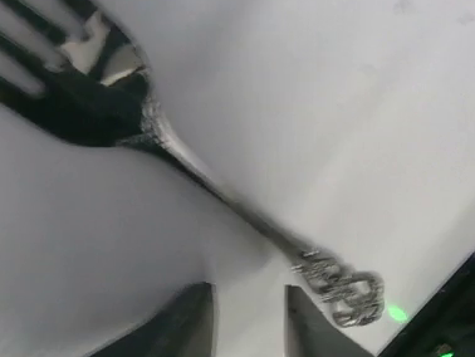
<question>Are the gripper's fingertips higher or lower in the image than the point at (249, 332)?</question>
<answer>higher</answer>
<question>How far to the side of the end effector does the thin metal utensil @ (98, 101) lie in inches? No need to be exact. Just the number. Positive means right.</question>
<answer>-1</answer>
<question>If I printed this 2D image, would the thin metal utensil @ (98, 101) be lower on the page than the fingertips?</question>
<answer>no</answer>
